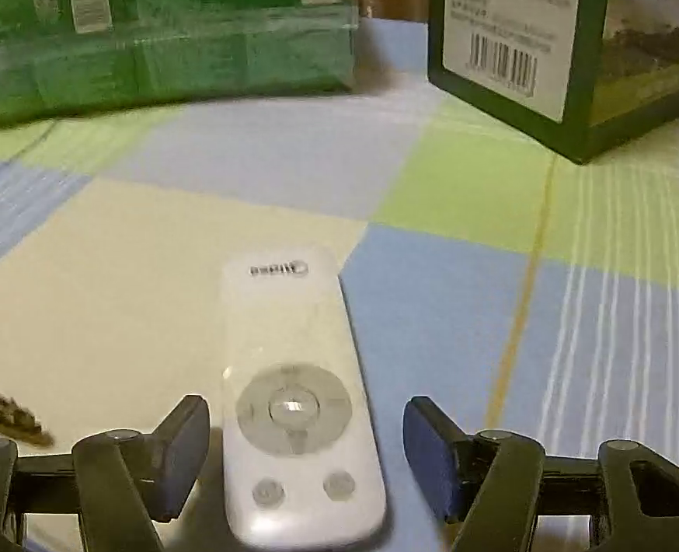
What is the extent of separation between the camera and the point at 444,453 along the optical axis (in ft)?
0.350

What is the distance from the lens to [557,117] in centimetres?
27.9

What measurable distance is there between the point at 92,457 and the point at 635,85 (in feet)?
1.003

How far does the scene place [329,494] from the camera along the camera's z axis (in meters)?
0.141

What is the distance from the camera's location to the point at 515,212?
250mm

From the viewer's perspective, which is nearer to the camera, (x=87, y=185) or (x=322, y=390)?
(x=322, y=390)

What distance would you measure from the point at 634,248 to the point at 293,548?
0.617ft

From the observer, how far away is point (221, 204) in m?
0.258

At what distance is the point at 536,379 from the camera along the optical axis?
18.2 centimetres

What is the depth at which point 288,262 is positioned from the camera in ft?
0.672

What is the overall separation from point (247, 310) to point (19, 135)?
0.240m

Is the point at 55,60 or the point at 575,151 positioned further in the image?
the point at 55,60

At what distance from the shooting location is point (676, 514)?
69mm

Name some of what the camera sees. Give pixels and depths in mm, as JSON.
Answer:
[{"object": "shrink-wrapped green carton pack", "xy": [153, 36], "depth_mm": 302}, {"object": "white remote control", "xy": [297, 405], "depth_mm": 160}, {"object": "table", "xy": [464, 277], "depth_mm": 219}]

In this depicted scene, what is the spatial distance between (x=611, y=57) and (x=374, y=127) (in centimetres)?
13.3

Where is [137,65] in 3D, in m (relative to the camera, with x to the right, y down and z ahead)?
(-0.118, -0.124, 0.313)

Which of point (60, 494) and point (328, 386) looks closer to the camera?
point (60, 494)

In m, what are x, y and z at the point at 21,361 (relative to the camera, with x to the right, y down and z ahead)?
(-0.115, 0.032, 0.188)
